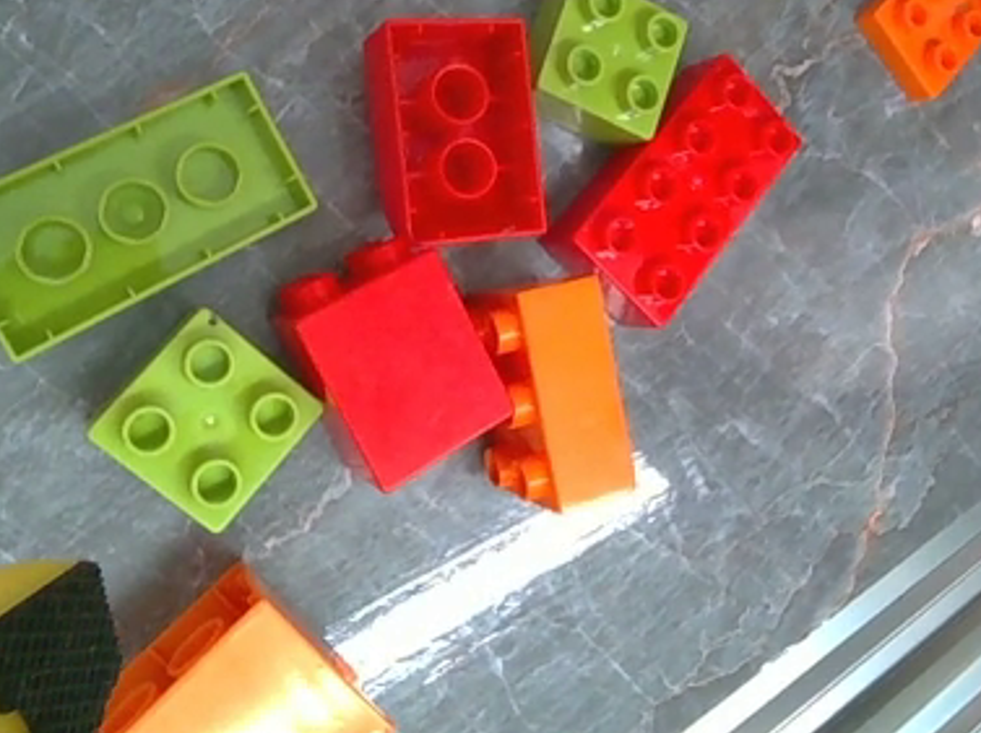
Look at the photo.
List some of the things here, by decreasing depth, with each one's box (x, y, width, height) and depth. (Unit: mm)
red toy brick: [546, 55, 255, 273]; 242 mm
red toy brick: [364, 18, 182, 226]; 224 mm
orange toy brick: [471, 276, 164, 236]; 214 mm
red toy brick: [276, 239, 237, 252]; 200 mm
green toy brick: [88, 309, 235, 224]; 196 mm

